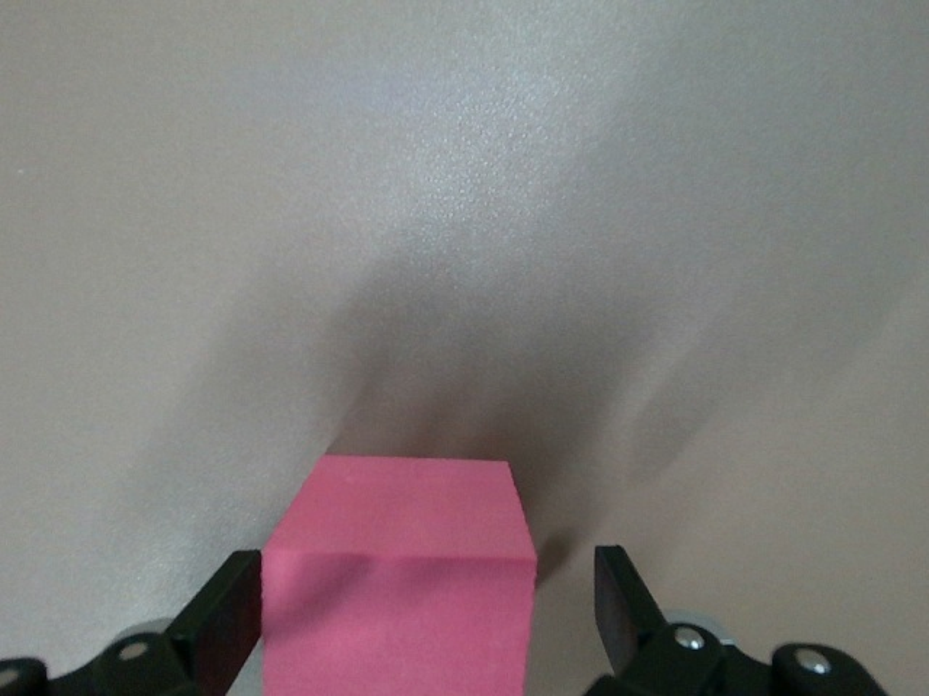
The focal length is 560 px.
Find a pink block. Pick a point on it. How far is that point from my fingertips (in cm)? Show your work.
Where the fingertips would meet: pixel (430, 554), depth ≈ 16.4 cm
Pink block: pixel (398, 564), depth ≈ 11.8 cm
Ahead = object depth - fingertip depth = 11.8 - 16.4 = -4.6 cm
Right of the fingertips ≈ -0.4 cm
Down from the fingertips ≈ -1.5 cm
Straight-line distance = √(ahead² + right² + down²) = √((-4.6)² + (-0.4)² + (-1.5)²) = 4.9 cm
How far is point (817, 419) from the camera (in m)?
0.18
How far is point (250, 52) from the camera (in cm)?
15.7
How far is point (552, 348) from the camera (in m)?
0.17
